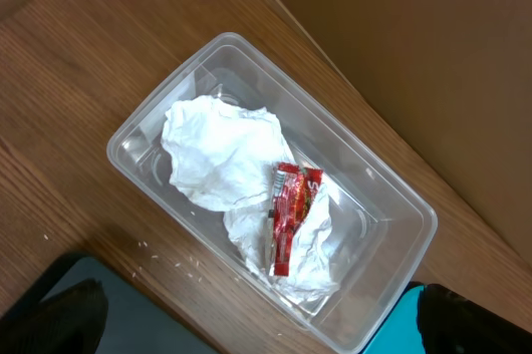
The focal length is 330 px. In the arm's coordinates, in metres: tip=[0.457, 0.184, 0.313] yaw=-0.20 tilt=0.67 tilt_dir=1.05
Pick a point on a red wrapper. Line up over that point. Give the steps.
Red wrapper: pixel (297, 181)
Where the gripper would land: (198, 251)
Offset right in the image: about 0.113 m
Offset up in the image: about 0.086 m
Image right, in the arm's axes = (cos(yaw), sin(yaw)) = (cos(-0.20), sin(-0.20)) = (0.980, -0.199)
Image up, in the arm's axes = (-sin(yaw), cos(yaw)) = (0.199, 0.980)
Move = offset right * image right + offset up * image up = 0.113 * (0.980, -0.199) + 0.086 * (0.199, 0.980) = (0.128, 0.062) m
Goal = tip + move = (0.457, 0.184) + (0.128, 0.062) = (0.585, 0.246) m
Distance to move = sqrt(0.128^2 + 0.062^2) = 0.142 m
Lined up already (within 0.02 m)? 0.142 >= 0.02, so no
